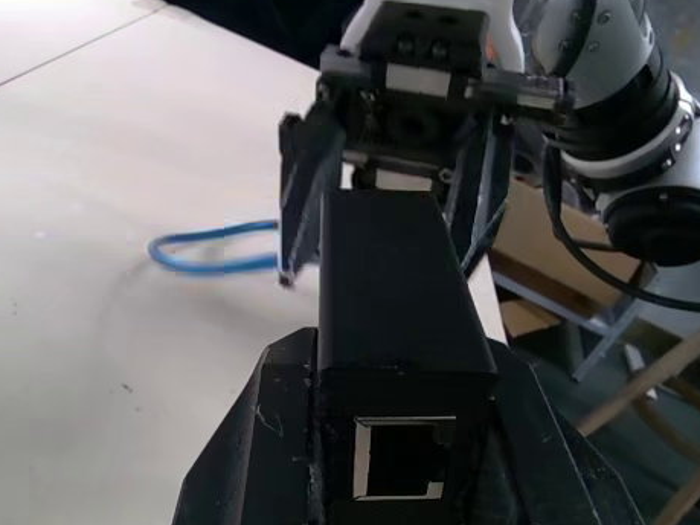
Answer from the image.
Find a can. Give the pixel, then the depth in meters.
Answer:
This image doesn't seem to have a can in it.
Who's farther from the camera here, the point at (325,89) or the point at (395,199)? Reply in plain English.
Answer:
Farther: the point at (325,89)
Where in the image do you see any box, and how far from the camera (in meters)?
Answer:
(398,327), 0.072 m
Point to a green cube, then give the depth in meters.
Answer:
I can't answer that: there isn't a green cube in the photo.
